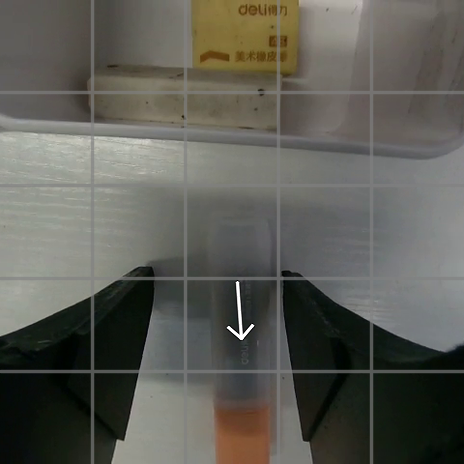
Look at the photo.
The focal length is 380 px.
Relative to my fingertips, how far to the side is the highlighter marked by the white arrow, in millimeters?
right 10mm
